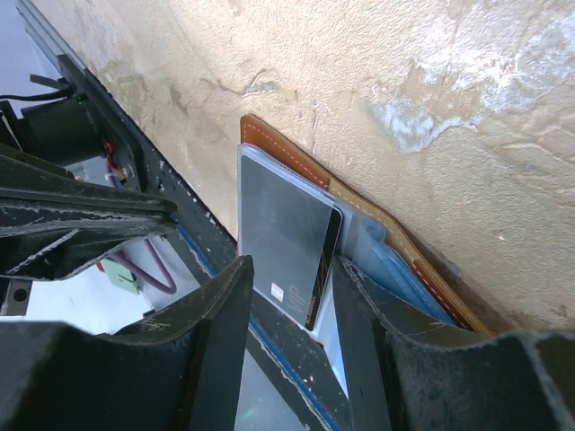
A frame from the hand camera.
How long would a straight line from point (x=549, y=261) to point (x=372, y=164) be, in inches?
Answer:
2.2 in
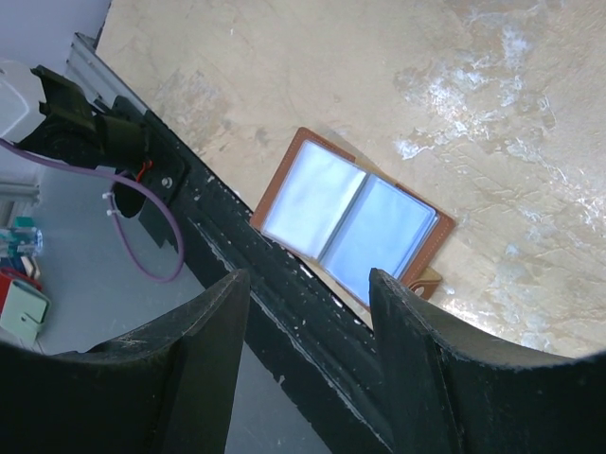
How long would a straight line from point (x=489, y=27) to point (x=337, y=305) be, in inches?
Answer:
9.8 in
